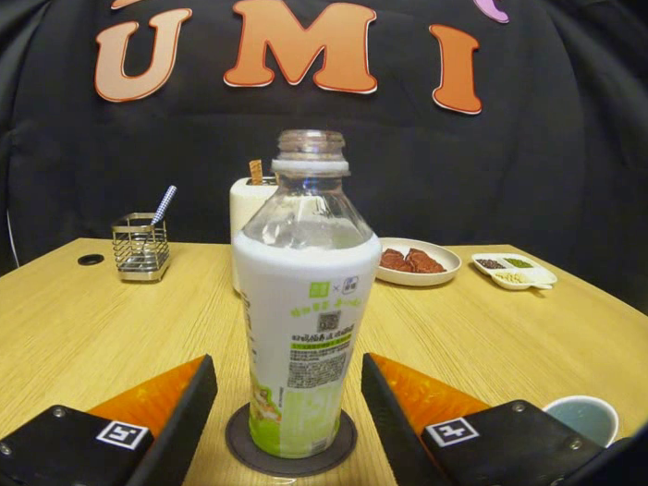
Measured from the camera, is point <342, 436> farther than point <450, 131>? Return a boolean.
false

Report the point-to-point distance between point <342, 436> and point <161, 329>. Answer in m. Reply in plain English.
The actual distance between point <342, 436> and point <161, 329> is close to 0.217m.

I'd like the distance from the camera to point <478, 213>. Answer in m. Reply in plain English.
Looking through the camera, point <478, 213> is about 0.721m away.

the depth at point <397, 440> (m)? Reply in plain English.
Point <397, 440> lies at roughly 0.086m from the camera.

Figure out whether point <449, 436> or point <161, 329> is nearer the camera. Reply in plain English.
Between point <449, 436> and point <161, 329>, the nearer to the camera turns out to be point <449, 436>.

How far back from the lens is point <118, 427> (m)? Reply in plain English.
In camera coordinates, point <118, 427> has a depth of 0.062m.

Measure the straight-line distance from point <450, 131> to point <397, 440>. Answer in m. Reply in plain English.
Straight-line distance, point <450, 131> to point <397, 440>: 0.725m.

